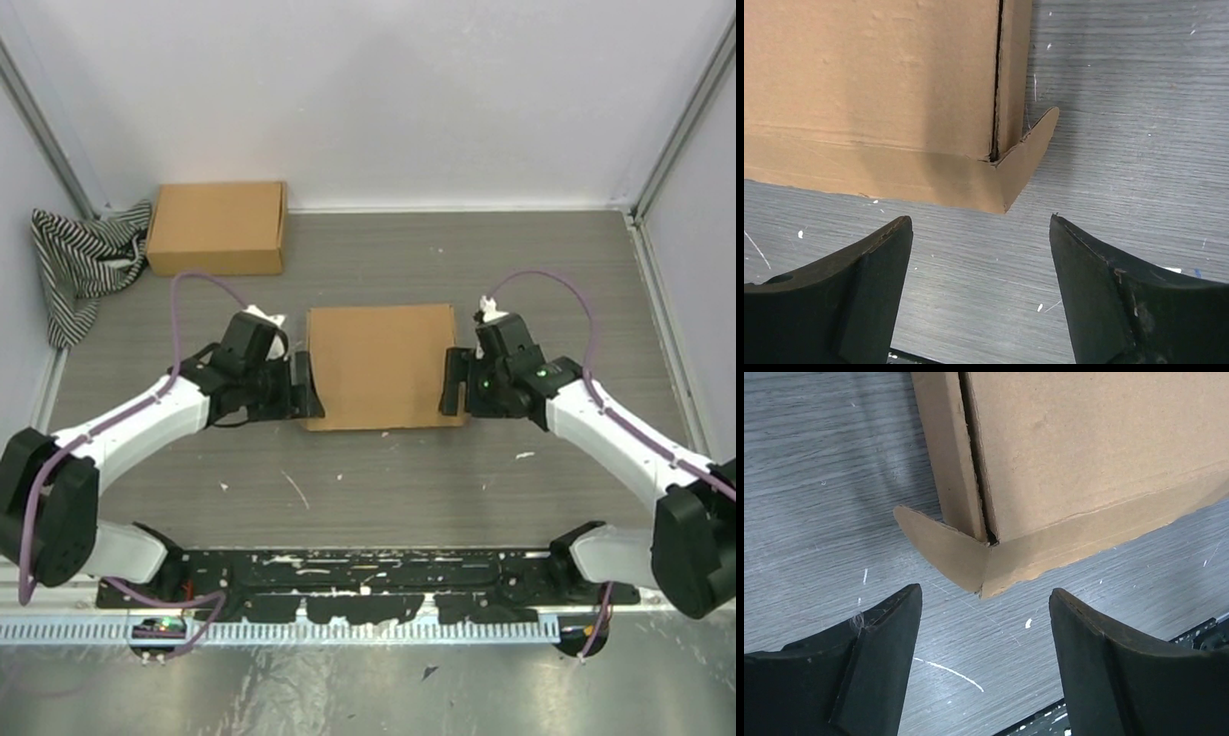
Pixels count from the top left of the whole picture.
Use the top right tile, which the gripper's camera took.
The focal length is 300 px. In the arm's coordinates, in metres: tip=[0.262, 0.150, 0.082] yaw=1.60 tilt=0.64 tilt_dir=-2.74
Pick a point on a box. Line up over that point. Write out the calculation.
Box: at (873, 91)
Going straight down, the gripper lands at: (987, 207)
Offset right in the image ≈ -0.054 m
Offset up in the image ≈ 0.063 m
Image right, in the arm's axes = (cos(yaw), sin(yaw)) = (cos(1.60), sin(1.60)) = (-0.029, 1.000)
Image up, in the arm's axes = (-sin(yaw), cos(yaw)) = (-1.000, -0.029)
Move = offset right × image right + offset up × image up = -0.054 × (-0.029, 1.000) + 0.063 × (-1.000, -0.029) = (-0.061, -0.056) m
Target = tip + move = (0.262, 0.150) + (-0.061, -0.056) = (0.201, 0.094) m
Length of the move = √((-0.061)² + (-0.056)²) = 0.083 m
Lined up before the move (within 0.02 m)? 0.083 ≥ 0.02, so no
